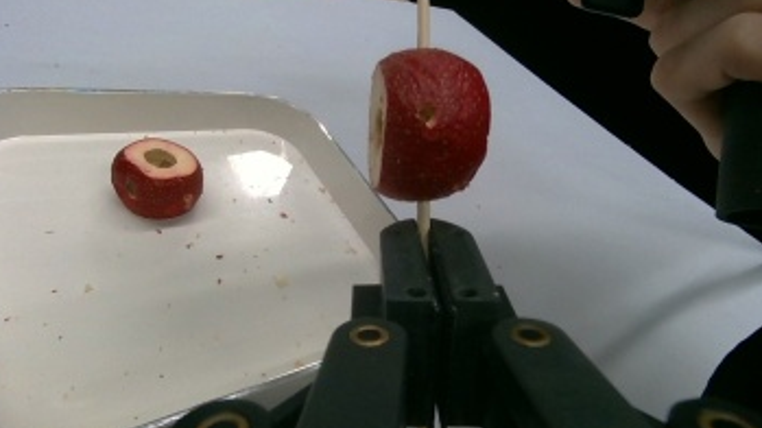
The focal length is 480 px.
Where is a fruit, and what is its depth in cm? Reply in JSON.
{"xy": [156, 171], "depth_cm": 16.9}
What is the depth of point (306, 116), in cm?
24.1
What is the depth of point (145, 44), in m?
0.28
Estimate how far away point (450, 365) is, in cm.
7.6
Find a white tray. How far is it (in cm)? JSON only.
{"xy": [108, 315], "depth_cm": 14.6}
